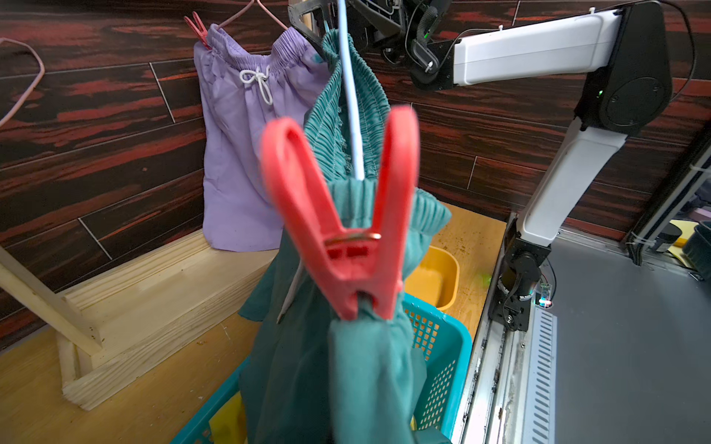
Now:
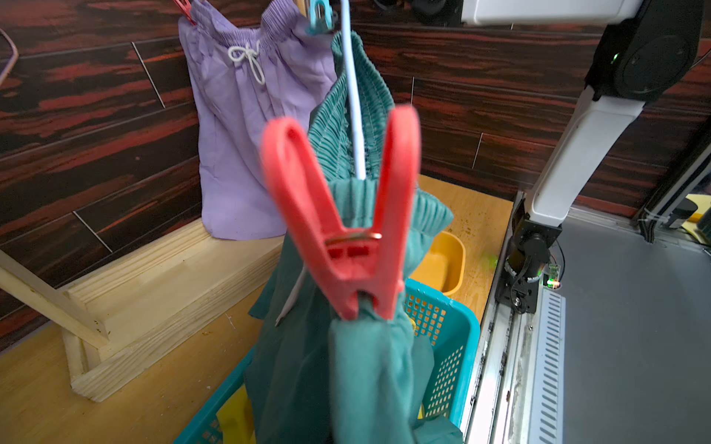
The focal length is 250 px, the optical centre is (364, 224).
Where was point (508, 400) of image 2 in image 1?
[500, 417]
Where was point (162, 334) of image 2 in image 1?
[157, 342]
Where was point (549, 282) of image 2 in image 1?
[541, 301]
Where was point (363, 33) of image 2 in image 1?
[365, 61]
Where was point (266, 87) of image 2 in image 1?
[273, 107]
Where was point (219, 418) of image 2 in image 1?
[212, 426]
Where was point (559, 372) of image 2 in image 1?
[551, 391]
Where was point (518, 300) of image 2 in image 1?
[510, 317]
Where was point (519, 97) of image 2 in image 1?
[510, 124]
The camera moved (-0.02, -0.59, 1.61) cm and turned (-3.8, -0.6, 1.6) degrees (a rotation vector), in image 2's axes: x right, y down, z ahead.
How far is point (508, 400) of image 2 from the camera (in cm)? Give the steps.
Same point in image 1: (500, 417)
Lens distortion: small, but non-square pixels can throw off triangulation
Estimated depth ≈ 37.6 cm
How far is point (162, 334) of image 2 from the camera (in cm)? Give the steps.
Same point in image 1: (157, 342)
Lens distortion: small, but non-square pixels can throw off triangulation
Estimated depth ≈ 40.0 cm
